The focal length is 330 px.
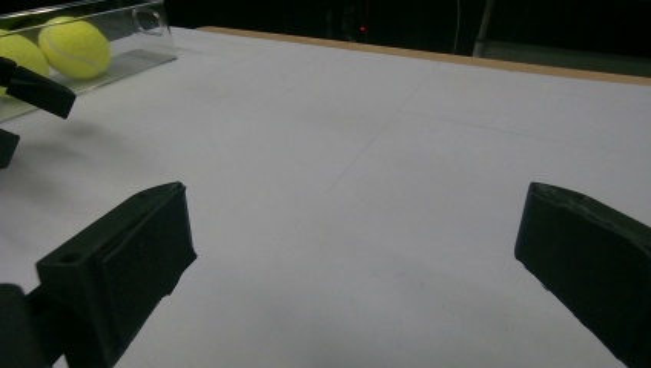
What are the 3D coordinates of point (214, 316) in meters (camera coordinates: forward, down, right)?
(0.151, 0.060, -0.050)

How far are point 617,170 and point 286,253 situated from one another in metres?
0.23

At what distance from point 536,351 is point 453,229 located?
72 millimetres

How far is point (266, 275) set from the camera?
6.65 inches

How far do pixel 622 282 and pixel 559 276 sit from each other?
0.047 feet

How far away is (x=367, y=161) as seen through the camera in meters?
0.24

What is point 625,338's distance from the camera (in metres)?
0.07

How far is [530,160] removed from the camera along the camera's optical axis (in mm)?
242

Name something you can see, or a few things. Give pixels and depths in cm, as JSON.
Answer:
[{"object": "balls", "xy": [17, 52], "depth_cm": 30.9}, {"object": "tray", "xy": [149, 34], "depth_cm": 40.5}]

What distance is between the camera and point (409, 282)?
0.16 metres

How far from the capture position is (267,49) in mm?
468

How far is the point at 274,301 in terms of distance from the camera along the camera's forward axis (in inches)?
6.19

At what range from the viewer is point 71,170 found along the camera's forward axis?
247mm

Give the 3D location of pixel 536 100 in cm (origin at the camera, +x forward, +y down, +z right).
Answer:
(31.8, -8.1, 20.4)

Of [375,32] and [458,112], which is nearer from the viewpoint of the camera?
[458,112]

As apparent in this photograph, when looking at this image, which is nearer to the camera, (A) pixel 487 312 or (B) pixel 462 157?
(A) pixel 487 312

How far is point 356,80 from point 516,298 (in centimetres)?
27.9

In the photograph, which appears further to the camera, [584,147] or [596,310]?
[584,147]
